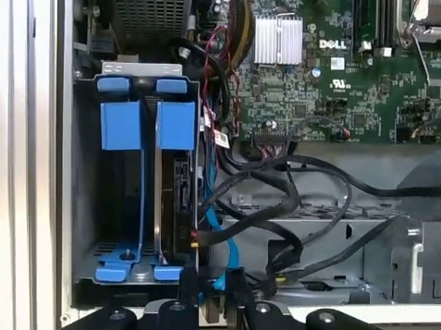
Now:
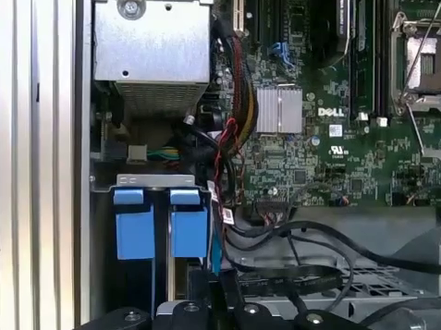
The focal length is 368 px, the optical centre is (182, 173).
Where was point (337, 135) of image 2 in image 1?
[339, 68]
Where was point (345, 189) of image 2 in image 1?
[347, 124]
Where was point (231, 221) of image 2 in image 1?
[226, 146]
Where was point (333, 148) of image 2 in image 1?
[334, 81]
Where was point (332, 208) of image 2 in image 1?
[333, 144]
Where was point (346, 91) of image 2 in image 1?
[349, 22]
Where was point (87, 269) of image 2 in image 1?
[69, 152]
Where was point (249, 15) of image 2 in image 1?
out of view
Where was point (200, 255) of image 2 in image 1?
[187, 148]
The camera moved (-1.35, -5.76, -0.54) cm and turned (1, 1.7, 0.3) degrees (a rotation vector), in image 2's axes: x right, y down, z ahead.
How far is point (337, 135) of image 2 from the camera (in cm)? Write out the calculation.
In image 1: (339, 68)
Lens distortion: small
Without the rotation = (339, 68) rotated by (-1, -1.7, -0.3) degrees = (325, 75)
Parallax in y = 75 − 135 = -60 px
Pixels from centre = 75 − 173 = -98 px
Depth = (focal length × move down − pixels from centre × move ahead) / parallax = (368 × (-5.76) − (-98) × (-0.54)) / (-60) = (-2119.68 − 52.92) / (-60) = -2172.6 / (-60) = 36.2 cm
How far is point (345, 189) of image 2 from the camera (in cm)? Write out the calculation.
In image 1: (347, 124)
Lens distortion: small
Without the rotation = (347, 124) rotated by (-1, -1.7, -0.3) degrees = (333, 130)
Parallax in y = 130 − 189 = -59 px
Pixels from centre = 130 − 173 = -43 px
Depth = (focal length × move down − pixels from centre × move ahead) / parallax = (368 × (-5.76) − (-43) × (-0.54)) / (-59) = (-2119.68 − 23.22) / (-59) = -2142.9 / (-59) = 36.3 cm
